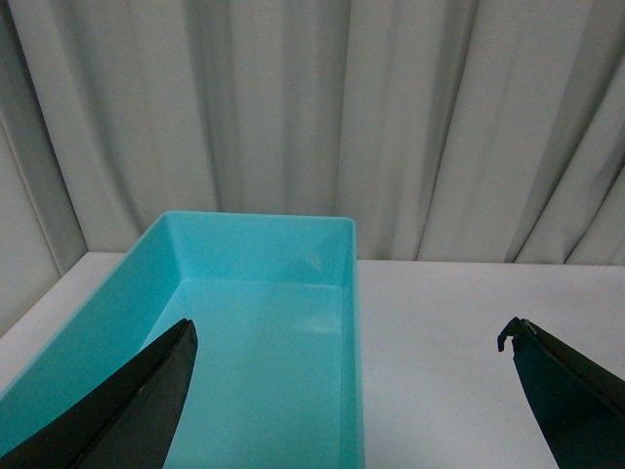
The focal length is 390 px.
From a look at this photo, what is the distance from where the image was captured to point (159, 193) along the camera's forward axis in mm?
537

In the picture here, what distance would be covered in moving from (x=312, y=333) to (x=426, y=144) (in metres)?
0.267

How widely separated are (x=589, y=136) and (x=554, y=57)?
0.361 feet

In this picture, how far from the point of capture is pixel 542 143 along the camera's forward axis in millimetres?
466

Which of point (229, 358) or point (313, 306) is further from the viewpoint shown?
point (313, 306)

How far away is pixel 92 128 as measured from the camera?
474 mm

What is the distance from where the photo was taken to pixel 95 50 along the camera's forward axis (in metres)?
0.436

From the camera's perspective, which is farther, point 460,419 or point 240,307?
point 240,307

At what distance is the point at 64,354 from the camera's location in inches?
12.31

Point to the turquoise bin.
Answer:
(353, 293)

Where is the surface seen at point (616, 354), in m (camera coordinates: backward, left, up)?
(-0.436, -0.343, -0.129)

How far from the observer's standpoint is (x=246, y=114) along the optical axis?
0.462 m

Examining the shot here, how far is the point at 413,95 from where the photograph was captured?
0.443 m

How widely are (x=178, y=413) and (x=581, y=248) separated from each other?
632 mm

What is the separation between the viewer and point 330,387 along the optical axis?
38.7 centimetres

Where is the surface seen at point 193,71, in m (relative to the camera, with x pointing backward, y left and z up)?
(-0.432, 0.132, 0.188)

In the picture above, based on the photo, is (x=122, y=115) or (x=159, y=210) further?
(x=159, y=210)
